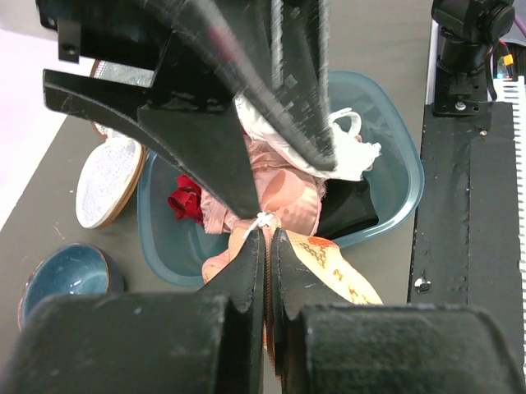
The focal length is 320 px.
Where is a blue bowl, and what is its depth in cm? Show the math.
Position in the image: (79, 268)
Endpoints: (22, 294), (112, 261)
Size in the image = √((112 − 22)² + (294 − 261)²) = 96 px
True size ≈ 13.8 cm
Depth = focal length × true size ÷ size in the image = 320 × 13.8 ÷ 96 = 46.0 cm
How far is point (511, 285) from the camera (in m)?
0.356
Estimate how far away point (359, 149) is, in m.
0.407
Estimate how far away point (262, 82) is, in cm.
10.8
